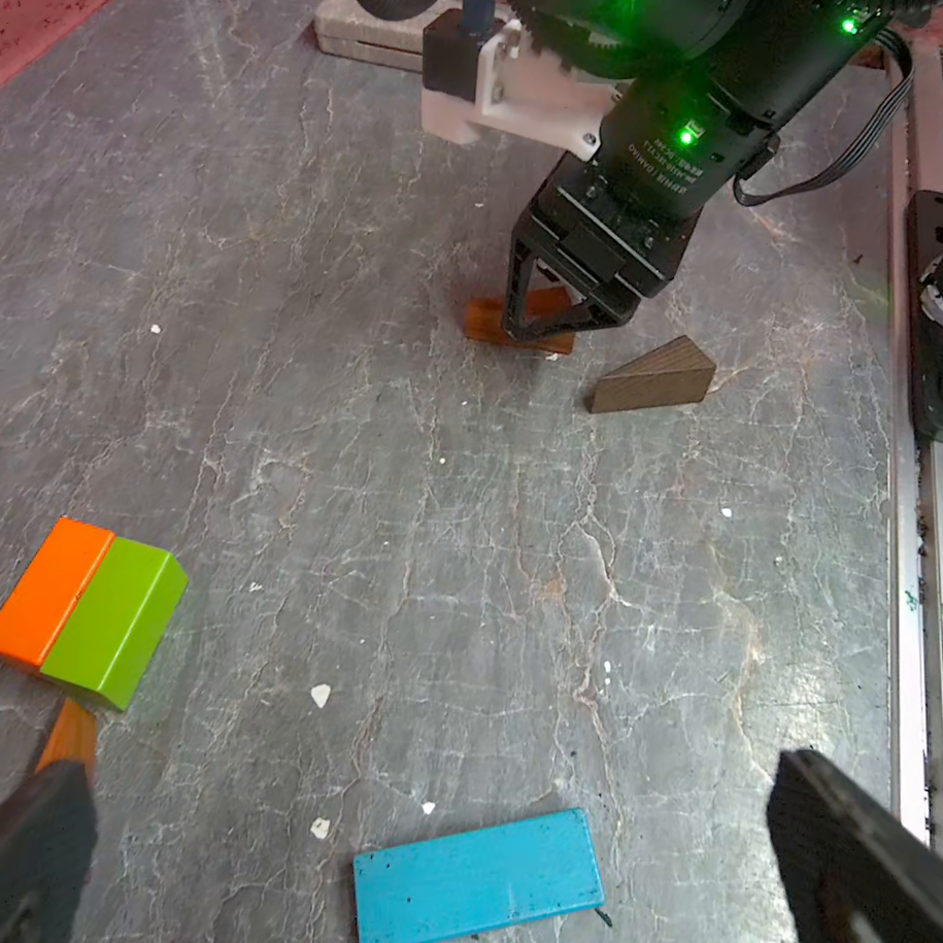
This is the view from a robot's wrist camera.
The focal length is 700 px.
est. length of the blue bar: 8.9 cm.
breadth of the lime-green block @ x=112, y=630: 3.8 cm.
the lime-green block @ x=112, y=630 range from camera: 29.7 cm.
